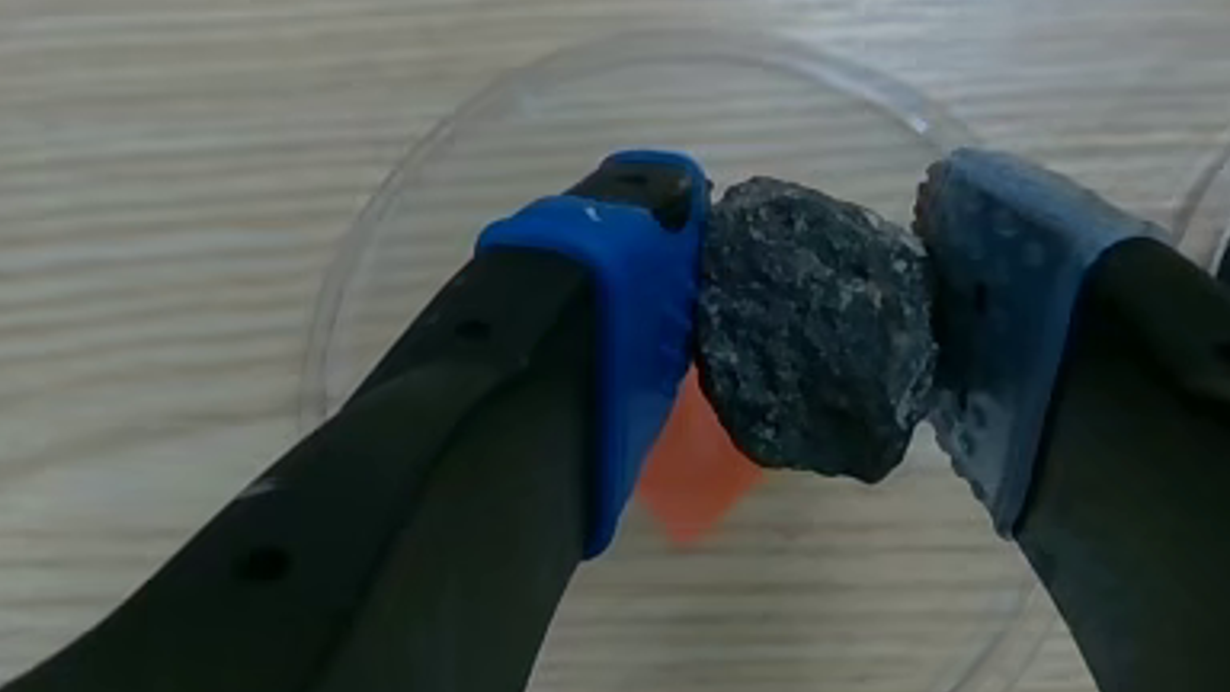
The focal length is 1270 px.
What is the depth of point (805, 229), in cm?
13.3
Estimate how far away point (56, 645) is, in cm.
14.7
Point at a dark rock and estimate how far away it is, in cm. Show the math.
Pixel: (811, 312)
Edge pixels: (793, 467), (836, 201)
Size in the image = √((836 − 793)² + (467 − 201)²) = 269 px
True size ≈ 2.8 cm
Depth = focal length × true size / size in the image = 1270 × 2.8 / 269 = 13.2 cm
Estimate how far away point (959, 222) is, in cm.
13.2
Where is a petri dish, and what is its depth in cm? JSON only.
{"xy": [770, 651], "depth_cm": 15.2}
